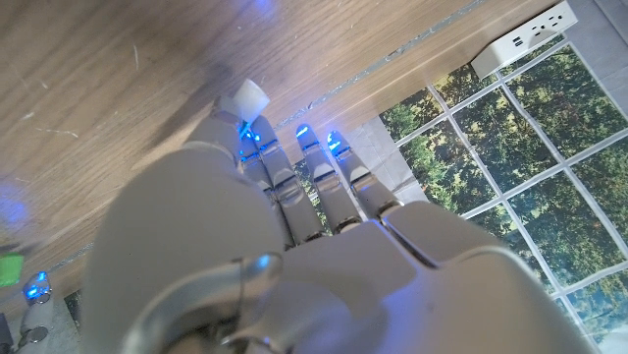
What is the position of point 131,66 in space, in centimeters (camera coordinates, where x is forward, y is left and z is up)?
(11.8, 9.5, 5.7)

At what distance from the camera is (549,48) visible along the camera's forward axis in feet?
1.480

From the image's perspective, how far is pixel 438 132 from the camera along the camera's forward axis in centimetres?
48.8

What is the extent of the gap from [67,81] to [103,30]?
0.035m

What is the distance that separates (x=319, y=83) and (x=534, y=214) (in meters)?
0.516

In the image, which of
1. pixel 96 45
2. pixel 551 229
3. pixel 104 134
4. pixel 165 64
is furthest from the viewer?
pixel 551 229

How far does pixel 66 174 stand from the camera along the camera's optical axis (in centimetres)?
17.1

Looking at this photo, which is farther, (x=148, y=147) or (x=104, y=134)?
(x=148, y=147)

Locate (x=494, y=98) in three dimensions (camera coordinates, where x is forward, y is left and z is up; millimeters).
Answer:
(469, -395, 163)

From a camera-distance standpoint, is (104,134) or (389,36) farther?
(389,36)

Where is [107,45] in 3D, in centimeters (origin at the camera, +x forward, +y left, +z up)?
(10.4, 9.5, 5.9)

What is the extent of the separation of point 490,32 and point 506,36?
77mm

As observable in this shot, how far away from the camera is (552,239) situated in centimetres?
43.7

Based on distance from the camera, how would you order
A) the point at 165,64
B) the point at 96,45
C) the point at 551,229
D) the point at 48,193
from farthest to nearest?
1. the point at 551,229
2. the point at 48,193
3. the point at 165,64
4. the point at 96,45

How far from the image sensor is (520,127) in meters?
0.457

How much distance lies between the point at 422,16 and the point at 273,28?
16.5 centimetres

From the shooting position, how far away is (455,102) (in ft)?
1.587

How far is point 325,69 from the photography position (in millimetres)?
217

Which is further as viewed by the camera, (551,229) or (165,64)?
(551,229)

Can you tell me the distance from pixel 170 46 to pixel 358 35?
15.0 cm

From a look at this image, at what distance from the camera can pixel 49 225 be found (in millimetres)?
230

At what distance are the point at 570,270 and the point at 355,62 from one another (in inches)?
22.48

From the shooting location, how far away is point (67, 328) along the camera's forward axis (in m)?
0.671
